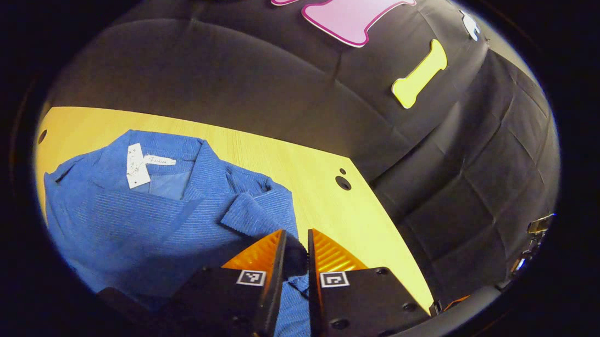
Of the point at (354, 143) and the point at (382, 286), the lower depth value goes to the point at (382, 286).
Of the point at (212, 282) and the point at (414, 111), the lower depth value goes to the point at (212, 282).
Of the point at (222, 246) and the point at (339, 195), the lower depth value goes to the point at (222, 246).
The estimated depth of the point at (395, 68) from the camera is 31.7 centimetres.
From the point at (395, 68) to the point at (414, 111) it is 21.9 centimetres.
